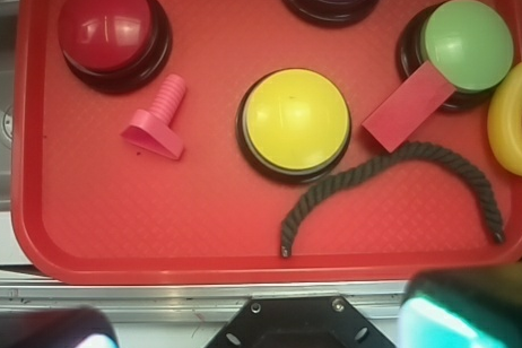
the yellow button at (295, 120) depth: 267 mm.
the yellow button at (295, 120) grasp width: 81 mm.
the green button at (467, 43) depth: 269 mm.
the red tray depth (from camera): 296 mm.
